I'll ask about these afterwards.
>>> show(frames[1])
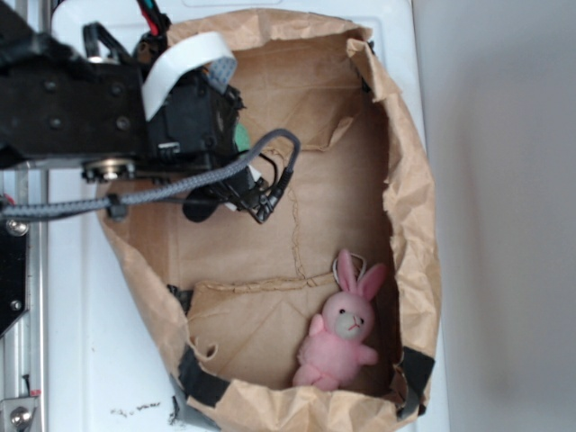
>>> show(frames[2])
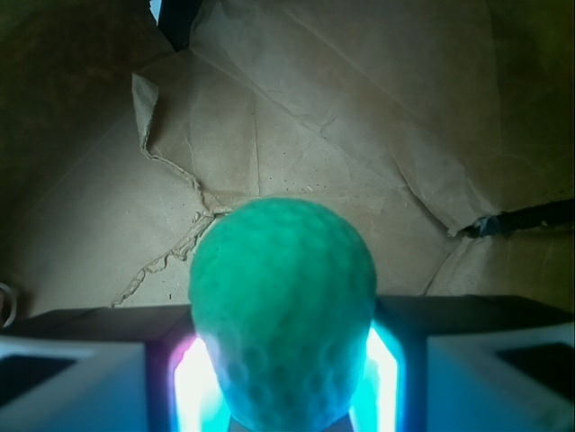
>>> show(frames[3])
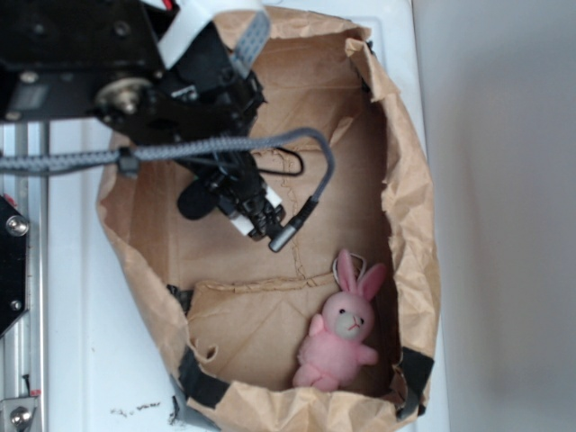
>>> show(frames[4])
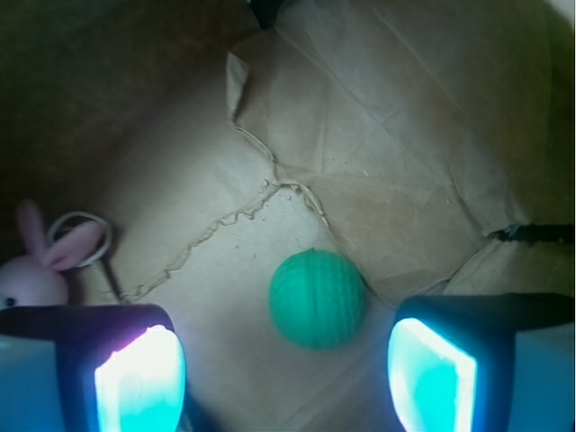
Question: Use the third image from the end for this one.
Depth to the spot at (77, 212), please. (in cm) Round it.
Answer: 14cm

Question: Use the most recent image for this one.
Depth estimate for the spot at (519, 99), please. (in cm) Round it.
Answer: 9cm

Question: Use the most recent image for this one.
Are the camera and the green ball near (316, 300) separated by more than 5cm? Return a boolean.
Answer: True

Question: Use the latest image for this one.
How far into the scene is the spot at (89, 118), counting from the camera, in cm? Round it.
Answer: 15cm

